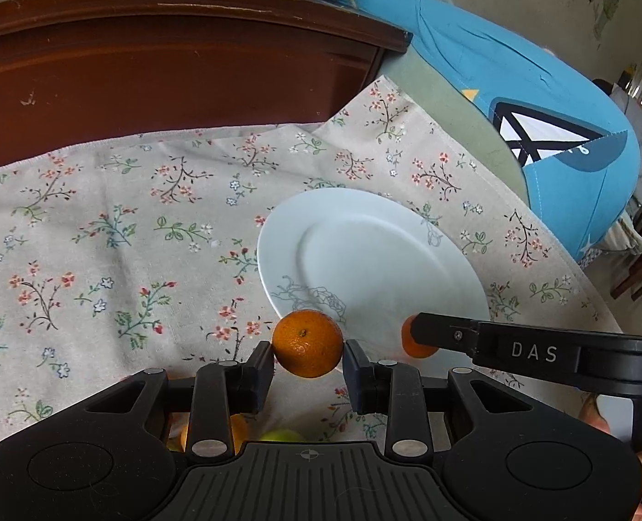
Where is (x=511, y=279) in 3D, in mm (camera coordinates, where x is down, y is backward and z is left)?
(17, -300, -187)

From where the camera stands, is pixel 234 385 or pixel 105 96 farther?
pixel 105 96

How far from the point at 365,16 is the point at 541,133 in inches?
8.37

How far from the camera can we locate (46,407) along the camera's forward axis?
13.0cm

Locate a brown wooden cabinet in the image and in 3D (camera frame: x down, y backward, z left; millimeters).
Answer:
[163,73], at (-170, -252, 141)

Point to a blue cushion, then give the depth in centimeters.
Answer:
(539, 101), 24.6 centimeters

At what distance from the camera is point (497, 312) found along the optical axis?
30.5 cm

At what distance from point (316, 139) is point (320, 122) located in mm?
43

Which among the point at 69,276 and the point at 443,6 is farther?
the point at 443,6

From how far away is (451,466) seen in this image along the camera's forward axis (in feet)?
0.173

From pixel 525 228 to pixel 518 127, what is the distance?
3.87 inches

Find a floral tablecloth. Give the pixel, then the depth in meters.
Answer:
(80,248), 0.201 meters

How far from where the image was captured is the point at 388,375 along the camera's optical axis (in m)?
0.104

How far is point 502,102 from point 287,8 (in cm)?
22.1

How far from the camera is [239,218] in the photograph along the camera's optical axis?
275mm

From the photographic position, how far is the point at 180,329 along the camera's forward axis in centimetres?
19.5

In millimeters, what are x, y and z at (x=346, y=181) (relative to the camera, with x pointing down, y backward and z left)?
(-87, -367, -28)

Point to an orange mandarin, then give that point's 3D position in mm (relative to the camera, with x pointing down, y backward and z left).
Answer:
[307, 342], at (34, -139, 6)

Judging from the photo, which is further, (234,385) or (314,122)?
(314,122)

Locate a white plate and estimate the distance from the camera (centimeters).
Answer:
(382, 243), 30.7 centimeters

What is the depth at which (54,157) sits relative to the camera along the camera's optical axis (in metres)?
0.236

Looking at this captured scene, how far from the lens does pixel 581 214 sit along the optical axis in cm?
24.3
